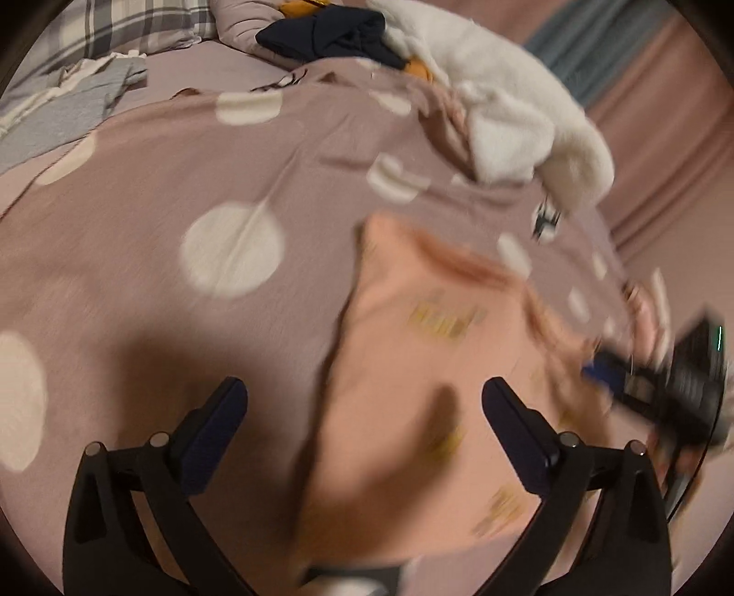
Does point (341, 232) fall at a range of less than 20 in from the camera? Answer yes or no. yes
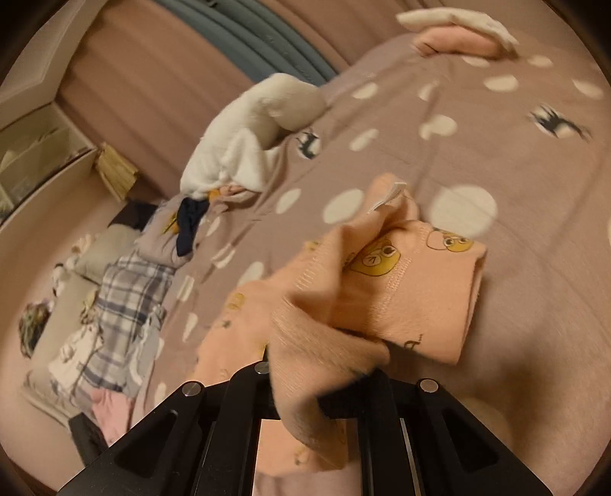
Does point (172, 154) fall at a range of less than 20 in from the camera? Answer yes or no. no
